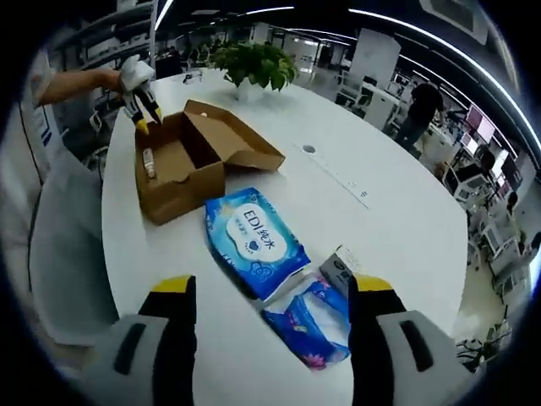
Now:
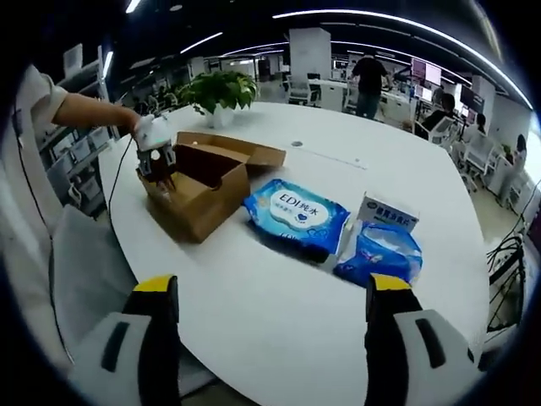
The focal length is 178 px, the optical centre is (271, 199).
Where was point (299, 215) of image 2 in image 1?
[252, 242]
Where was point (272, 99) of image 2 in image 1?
[321, 87]
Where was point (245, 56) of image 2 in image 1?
[311, 37]
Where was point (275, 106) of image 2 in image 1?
[313, 97]
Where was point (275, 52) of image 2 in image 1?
[342, 43]
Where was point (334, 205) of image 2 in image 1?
[297, 245]
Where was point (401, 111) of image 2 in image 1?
[441, 150]
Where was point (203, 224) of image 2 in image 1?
[164, 210]
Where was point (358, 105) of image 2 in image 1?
[403, 126]
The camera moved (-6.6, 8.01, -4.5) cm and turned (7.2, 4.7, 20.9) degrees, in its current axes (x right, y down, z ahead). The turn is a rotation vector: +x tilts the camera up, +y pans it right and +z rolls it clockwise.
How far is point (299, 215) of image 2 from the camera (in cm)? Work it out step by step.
Same point in image 1: (252, 242)
Lens distortion: small
Corrected for the turn = (252, 242) rotated by (-7.2, -4.7, -20.9) degrees = (258, 273)
Parallax in y = 273 - 215 = 58 px
Pixels from centre = 273 - 199 = 74 px
Depth = (focal length · move down - pixels from centre · move ahead) / parallax = (178 · 8.01 - 74 · (-4.5)) / 58 = (1425.78 - (-333)) / 58 = 1758.78 / 58 = 30.3 cm
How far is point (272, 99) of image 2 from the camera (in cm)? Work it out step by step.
Same point in image 1: (321, 87)
Lens distortion: too large to triangulate
Depth ≈ 459.3 cm
